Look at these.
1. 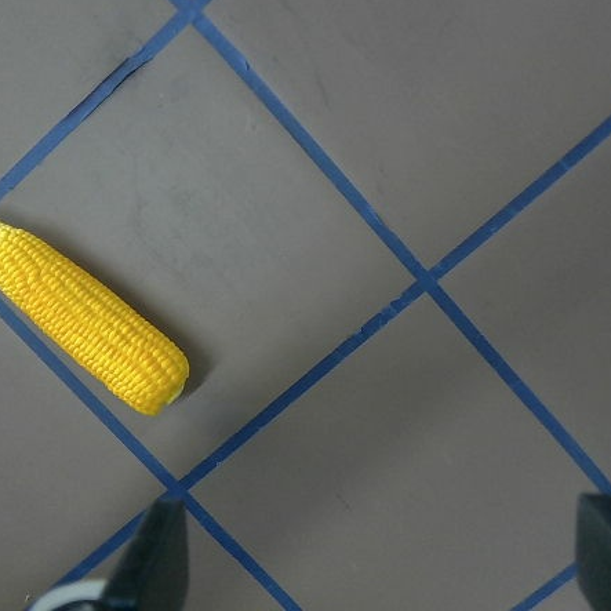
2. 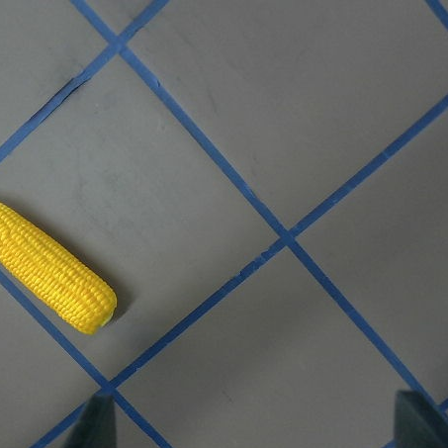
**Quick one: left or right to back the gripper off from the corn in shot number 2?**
right

